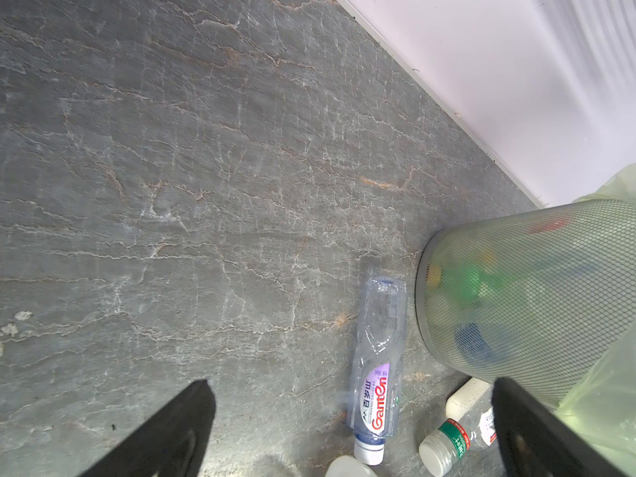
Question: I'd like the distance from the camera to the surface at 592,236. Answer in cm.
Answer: Its depth is about 24.1 cm.

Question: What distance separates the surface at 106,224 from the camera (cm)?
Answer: It's roughly 23.0 cm from the lens.

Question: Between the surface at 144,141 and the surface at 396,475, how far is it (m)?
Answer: Just about 0.448 m.

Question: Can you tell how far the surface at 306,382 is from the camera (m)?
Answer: The depth is 0.302 m.

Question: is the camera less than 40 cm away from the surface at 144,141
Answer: Yes.

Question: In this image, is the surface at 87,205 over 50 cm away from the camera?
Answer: No.

